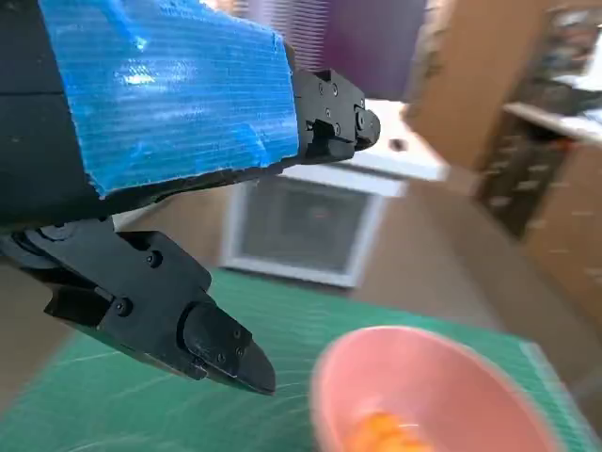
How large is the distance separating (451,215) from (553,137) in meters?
0.877

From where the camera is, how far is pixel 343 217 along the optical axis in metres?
1.495

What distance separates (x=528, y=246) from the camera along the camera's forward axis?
2.555 meters

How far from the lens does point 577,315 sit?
6.644ft

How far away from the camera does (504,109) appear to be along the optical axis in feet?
10.578

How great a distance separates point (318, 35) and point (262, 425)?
103.3 cm

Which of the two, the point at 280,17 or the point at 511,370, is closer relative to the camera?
the point at 511,370

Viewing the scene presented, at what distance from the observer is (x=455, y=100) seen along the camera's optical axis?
3.537 meters

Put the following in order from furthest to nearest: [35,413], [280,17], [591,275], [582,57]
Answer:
[582,57] → [591,275] → [280,17] → [35,413]

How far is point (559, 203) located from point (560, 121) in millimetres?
619

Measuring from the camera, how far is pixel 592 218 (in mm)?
2078

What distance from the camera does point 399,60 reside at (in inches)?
42.36

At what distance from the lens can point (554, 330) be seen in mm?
1866

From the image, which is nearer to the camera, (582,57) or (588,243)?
(588,243)

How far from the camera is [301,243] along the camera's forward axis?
1.589 m

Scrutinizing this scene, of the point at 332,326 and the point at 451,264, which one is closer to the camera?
the point at 332,326

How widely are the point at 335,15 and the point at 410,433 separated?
105.0 cm

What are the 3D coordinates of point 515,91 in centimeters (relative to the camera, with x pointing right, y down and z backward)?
(186.0, -117.4, -314.4)

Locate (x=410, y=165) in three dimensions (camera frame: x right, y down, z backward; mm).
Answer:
(333, -189, -1106)

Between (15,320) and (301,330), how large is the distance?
1268 millimetres

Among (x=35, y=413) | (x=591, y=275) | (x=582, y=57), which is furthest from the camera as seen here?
(x=582, y=57)

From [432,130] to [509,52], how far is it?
36.24 inches

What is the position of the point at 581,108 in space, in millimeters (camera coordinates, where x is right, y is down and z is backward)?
(2033, -862, -2633)
